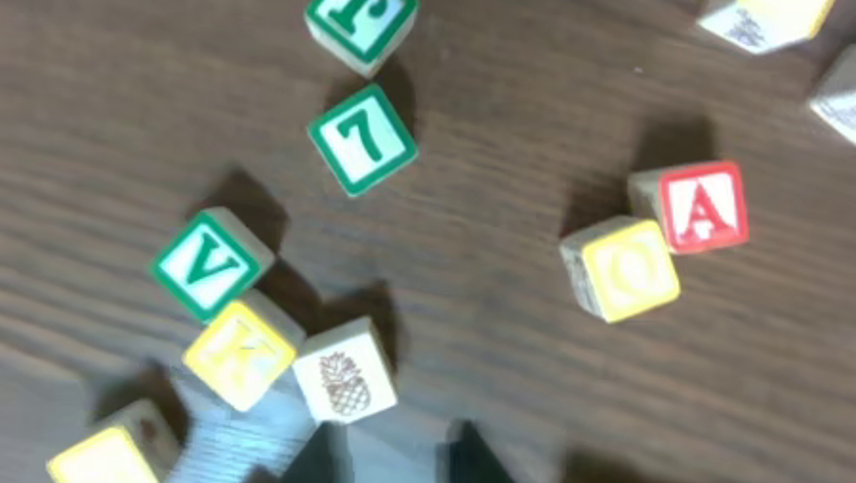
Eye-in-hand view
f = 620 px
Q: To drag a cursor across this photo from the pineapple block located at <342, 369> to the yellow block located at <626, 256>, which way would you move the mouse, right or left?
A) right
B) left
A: A)
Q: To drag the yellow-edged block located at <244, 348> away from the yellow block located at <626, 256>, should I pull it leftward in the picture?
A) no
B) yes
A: B)
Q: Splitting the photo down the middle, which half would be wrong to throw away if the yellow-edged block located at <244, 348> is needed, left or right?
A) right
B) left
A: B)
